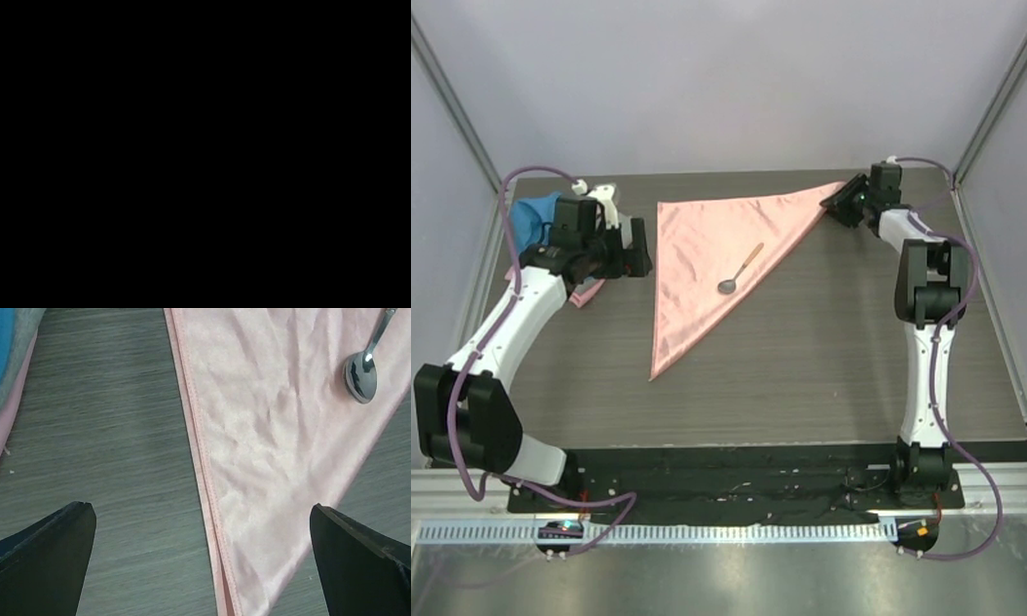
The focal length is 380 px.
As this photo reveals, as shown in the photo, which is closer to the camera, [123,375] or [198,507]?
[123,375]

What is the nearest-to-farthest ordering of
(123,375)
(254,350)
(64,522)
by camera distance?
(64,522) → (123,375) → (254,350)

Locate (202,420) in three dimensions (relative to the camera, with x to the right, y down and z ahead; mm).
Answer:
(-3, -34, 312)

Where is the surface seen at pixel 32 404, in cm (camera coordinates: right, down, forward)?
(-12.8, -4.2, 28.4)

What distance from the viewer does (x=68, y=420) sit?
0.29 m

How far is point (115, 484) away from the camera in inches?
11.89

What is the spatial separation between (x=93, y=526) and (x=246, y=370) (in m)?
0.21

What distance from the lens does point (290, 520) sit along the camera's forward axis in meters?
0.34

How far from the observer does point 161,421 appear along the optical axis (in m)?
0.31

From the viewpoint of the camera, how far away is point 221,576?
32.7 centimetres

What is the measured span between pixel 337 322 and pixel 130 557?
0.27 meters

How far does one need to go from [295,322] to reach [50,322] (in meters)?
0.20

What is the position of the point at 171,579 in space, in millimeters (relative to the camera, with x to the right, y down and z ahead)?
(-28, 98, 318)

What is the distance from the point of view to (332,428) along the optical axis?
1.113 feet

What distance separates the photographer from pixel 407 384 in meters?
0.35

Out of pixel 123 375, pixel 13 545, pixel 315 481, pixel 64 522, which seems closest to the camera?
pixel 13 545

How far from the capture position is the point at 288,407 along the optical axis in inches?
12.94

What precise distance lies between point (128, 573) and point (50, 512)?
0.259 feet

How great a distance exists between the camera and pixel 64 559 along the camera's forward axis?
0.12 m

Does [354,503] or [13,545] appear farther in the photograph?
[354,503]

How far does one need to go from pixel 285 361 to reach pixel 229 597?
0.679 ft

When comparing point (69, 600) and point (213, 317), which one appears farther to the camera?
point (213, 317)

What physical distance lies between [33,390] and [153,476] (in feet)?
0.36
